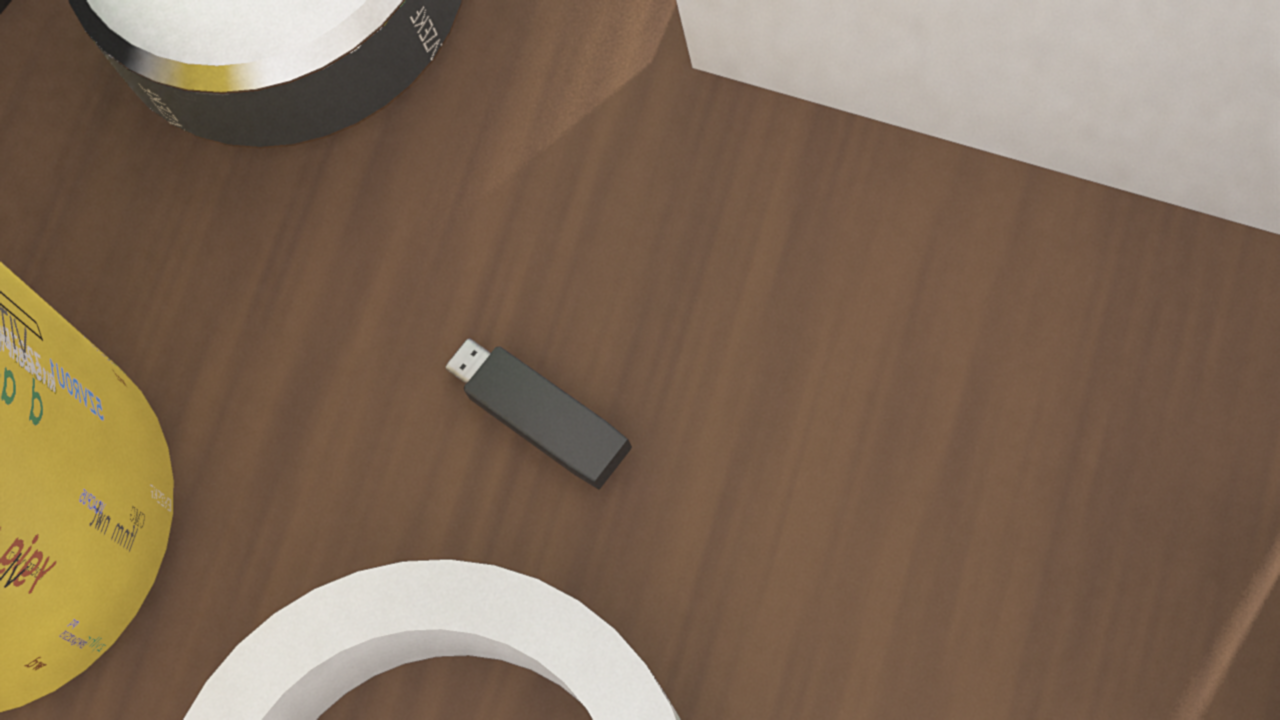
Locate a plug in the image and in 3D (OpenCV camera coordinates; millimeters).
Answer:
(540, 412), at (-20, 11, 414)

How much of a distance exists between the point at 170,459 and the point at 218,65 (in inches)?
3.28

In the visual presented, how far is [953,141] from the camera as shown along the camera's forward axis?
1.408 feet

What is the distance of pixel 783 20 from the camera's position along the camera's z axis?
0.407 meters

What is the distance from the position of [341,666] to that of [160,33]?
13.8 centimetres

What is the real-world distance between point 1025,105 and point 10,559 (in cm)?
21.1

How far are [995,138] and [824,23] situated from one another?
0.046 m

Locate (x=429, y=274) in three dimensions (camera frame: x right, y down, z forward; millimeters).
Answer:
(-45, -18, 436)

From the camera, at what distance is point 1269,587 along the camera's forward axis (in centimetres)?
38.9

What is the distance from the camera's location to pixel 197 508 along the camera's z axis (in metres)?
0.425

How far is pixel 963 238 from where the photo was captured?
422mm

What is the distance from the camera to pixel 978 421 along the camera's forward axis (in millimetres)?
408

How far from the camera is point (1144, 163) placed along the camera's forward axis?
406 millimetres

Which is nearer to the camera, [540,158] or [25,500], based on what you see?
[25,500]

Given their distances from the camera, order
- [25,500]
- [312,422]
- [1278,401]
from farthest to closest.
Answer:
[312,422] > [1278,401] > [25,500]

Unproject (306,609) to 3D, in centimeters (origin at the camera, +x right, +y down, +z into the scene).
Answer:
(-6.4, 4.8, 38.9)

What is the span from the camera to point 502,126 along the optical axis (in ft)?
1.461

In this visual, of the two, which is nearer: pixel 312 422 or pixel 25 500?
pixel 25 500
